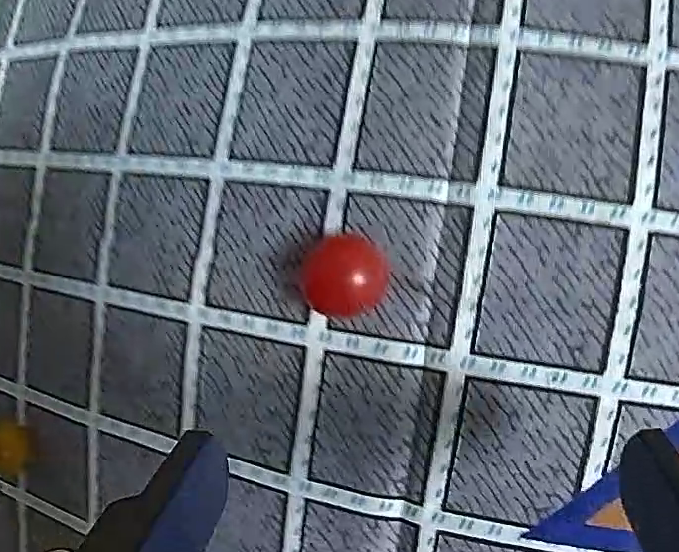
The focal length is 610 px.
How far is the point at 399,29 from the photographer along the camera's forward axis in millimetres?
156

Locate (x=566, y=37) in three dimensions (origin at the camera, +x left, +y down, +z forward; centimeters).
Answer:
(-5.7, -6.2, 14.2)

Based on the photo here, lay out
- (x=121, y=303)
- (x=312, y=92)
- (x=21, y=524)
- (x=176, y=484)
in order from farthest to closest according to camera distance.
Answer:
(x=21, y=524) → (x=121, y=303) → (x=312, y=92) → (x=176, y=484)

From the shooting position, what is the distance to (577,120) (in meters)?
0.141

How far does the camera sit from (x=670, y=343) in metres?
0.132

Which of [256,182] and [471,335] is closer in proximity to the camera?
[471,335]

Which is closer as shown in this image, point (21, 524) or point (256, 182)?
point (256, 182)

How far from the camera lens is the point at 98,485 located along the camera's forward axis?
19.3 centimetres

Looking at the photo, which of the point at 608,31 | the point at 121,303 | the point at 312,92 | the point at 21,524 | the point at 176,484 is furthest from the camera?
the point at 21,524

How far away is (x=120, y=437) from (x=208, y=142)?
0.098 metres

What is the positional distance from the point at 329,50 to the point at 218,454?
0.112 meters

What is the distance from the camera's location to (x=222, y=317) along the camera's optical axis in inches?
6.86

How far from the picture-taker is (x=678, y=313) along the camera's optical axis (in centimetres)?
13.1

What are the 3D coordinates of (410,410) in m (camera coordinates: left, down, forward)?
(-0.018, 0.035, 0.155)

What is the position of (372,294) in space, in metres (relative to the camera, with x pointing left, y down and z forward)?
(-0.008, 0.005, 0.147)

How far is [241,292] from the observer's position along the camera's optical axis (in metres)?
0.172

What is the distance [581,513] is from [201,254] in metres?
0.127

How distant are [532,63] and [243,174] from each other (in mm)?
85

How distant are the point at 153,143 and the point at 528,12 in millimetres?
118

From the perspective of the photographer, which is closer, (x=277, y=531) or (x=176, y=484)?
(x=176, y=484)

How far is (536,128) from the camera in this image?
0.475 feet

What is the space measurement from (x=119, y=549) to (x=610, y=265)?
123 mm

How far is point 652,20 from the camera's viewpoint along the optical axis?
134mm
